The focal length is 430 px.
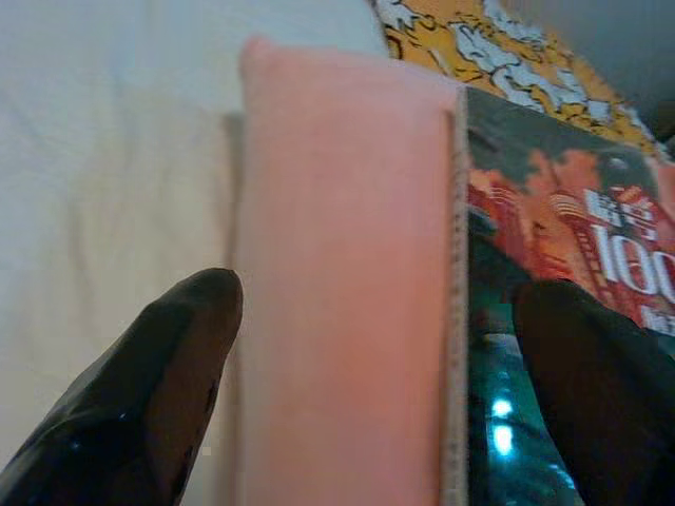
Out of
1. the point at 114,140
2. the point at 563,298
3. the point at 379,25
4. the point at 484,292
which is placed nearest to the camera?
the point at 563,298

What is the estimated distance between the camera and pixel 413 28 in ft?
1.890

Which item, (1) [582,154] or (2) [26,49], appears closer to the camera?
(1) [582,154]

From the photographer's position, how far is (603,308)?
8.0cm

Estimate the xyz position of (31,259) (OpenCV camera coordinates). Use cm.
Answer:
(-13.4, 0.2, 18.4)

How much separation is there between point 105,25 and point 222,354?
0.305 metres

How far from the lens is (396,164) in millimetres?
167

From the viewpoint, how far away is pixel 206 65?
321 mm

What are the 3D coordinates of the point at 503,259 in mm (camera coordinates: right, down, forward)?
(53, 2, 138)

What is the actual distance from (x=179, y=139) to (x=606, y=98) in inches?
37.85

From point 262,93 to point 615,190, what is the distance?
177mm

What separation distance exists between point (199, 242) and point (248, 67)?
0.109m

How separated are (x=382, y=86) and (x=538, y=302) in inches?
5.46

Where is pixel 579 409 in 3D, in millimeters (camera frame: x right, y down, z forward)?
(42, 27, 74)

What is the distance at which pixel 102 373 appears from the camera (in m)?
0.062

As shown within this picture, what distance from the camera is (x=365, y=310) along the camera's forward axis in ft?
0.463

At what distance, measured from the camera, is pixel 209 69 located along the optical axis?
0.321m

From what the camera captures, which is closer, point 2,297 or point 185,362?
point 185,362

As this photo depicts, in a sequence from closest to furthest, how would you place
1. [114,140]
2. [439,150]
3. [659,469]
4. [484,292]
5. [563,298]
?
[659,469] → [563,298] → [484,292] → [439,150] → [114,140]

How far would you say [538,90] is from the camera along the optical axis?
27.44 inches

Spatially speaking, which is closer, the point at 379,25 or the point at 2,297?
the point at 2,297

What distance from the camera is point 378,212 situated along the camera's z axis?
15.8cm

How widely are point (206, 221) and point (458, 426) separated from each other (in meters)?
0.176
